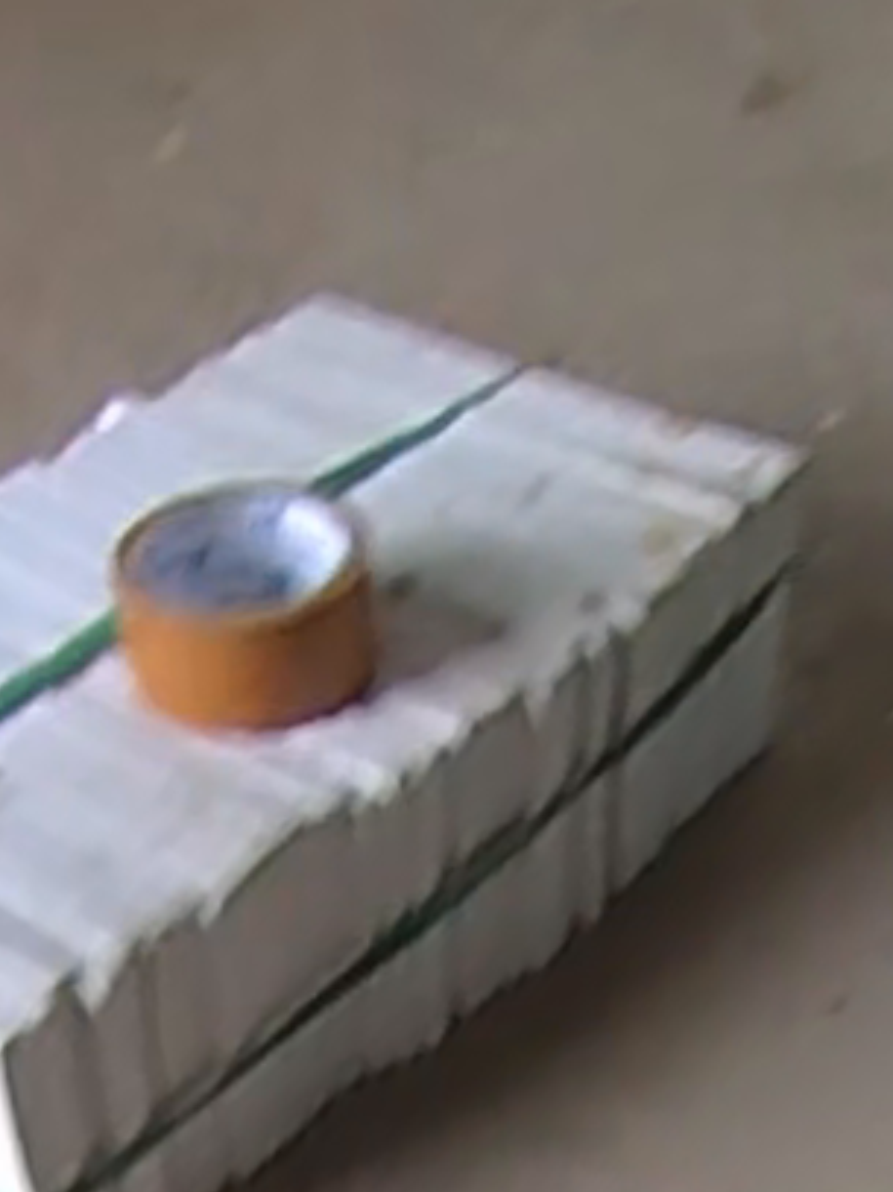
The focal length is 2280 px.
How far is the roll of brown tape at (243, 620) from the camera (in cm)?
84.0
